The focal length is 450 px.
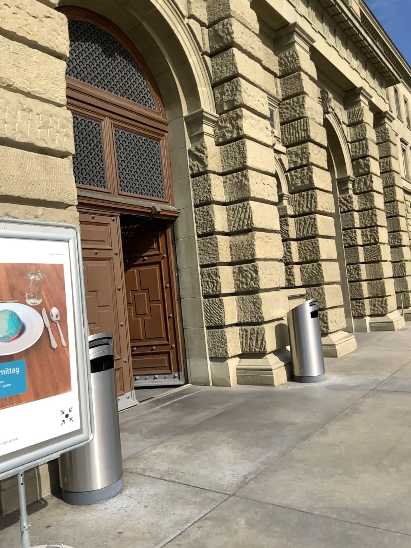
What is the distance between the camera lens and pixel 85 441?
2.93 m

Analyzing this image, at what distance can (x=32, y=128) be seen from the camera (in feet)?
13.6

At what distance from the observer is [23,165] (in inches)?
160

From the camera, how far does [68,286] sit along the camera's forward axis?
9.47 ft

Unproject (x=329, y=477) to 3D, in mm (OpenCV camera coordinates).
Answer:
(964, 1612, 3500)

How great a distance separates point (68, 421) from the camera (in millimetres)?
2803

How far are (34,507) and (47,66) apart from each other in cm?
388

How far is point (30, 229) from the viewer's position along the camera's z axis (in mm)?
2756

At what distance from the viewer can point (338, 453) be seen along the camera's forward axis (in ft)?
12.7

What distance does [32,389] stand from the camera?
263cm

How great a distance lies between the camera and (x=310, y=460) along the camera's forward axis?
383 centimetres

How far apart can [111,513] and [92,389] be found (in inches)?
36.7

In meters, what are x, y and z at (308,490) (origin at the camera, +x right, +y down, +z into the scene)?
(0.77, 1.64, 3.35)

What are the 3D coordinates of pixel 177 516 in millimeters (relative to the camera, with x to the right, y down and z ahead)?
(-182, 1677, 3074)
